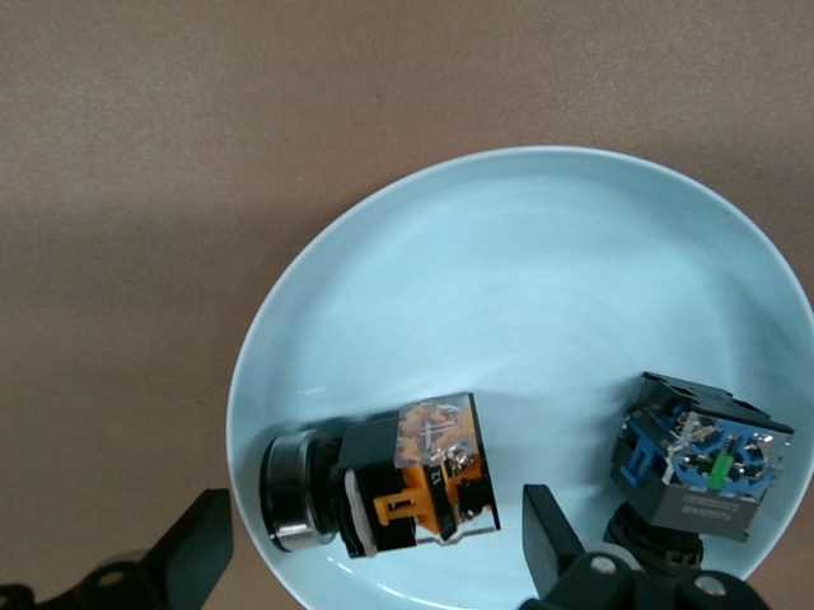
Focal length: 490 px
<question>Numbering them 1 and 2 from the left in this photo, which gets number 1, the dark blue switch at pixel column 703, row 461 or the orange switch at pixel column 388, row 489? Format: JSON</question>
<answer>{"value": "the orange switch"}</answer>
<question>If this photo were printed on thin paper and held up to a light, would the orange switch at pixel column 388, row 489 look to the right or left of the dark blue switch at pixel column 703, row 461 when seen from the front? Format: JSON</question>
<answer>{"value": "left"}</answer>
